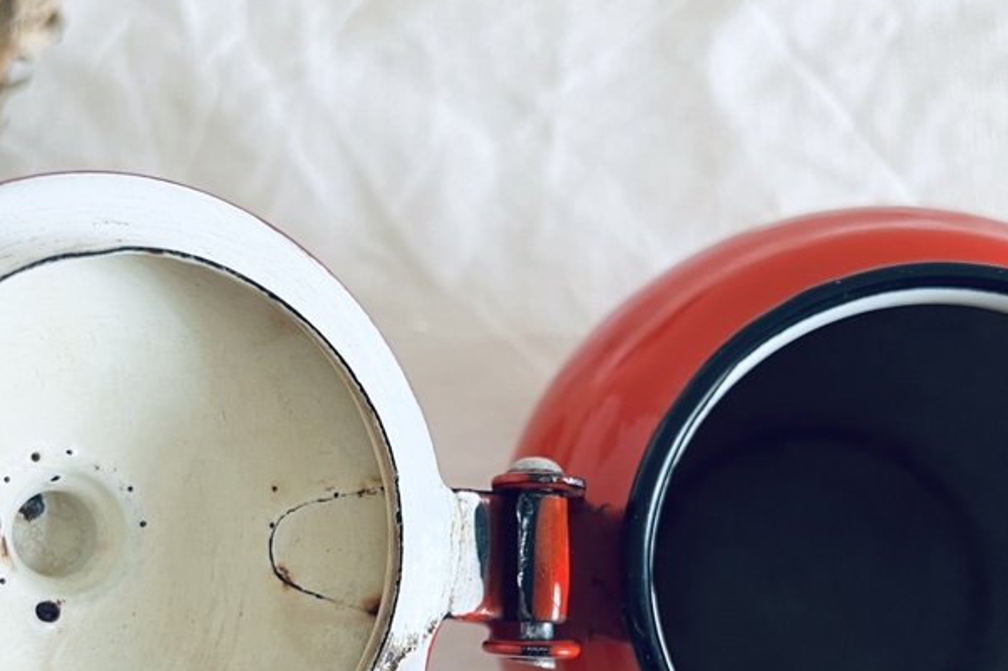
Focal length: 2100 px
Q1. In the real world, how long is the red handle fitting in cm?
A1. 2.9 cm

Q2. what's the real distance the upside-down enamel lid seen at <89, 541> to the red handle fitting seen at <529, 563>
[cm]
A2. 6.4 cm

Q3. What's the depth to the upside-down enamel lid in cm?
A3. 30.5 cm

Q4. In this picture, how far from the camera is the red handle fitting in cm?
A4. 29.6 cm

